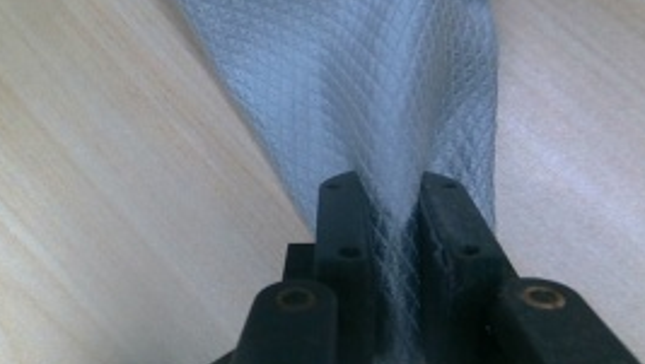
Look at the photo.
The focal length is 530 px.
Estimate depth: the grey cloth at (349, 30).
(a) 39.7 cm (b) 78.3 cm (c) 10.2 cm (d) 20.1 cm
c

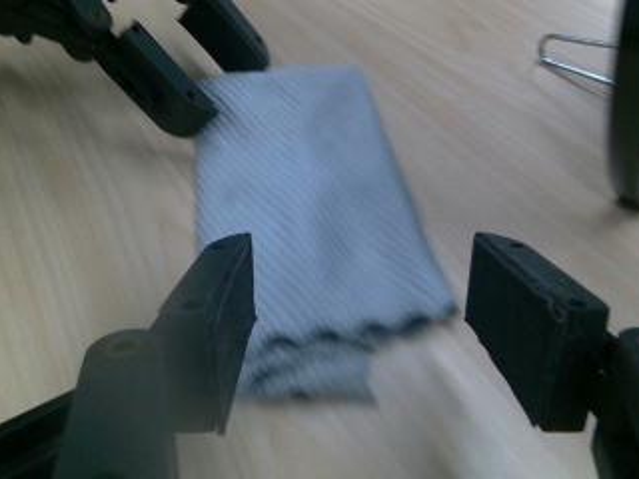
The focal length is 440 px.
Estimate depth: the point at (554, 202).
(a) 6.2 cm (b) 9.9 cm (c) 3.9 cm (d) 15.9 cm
d

